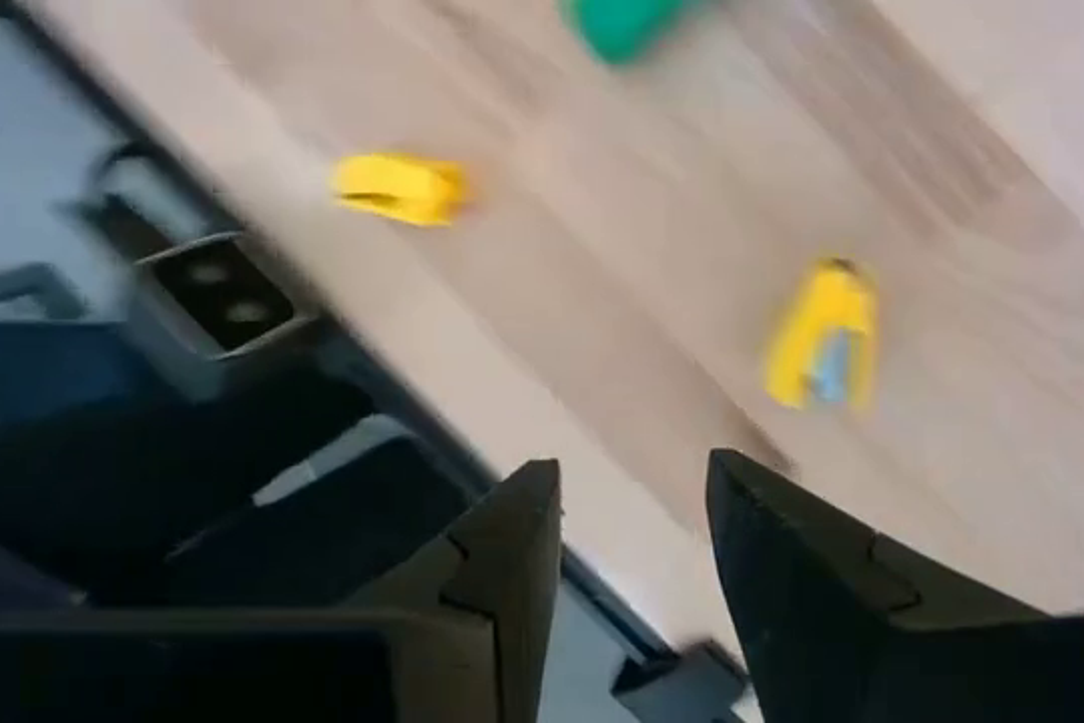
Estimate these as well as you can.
* **object width the small yellow clip-like block at (402, 187):** 1.9 centimeters.
* **the small yellow clip-like block at (402, 187) depth:** 19.2 centimeters.
* **the small yellow clip-like block at (402, 187) major axis length:** 4.1 centimeters.
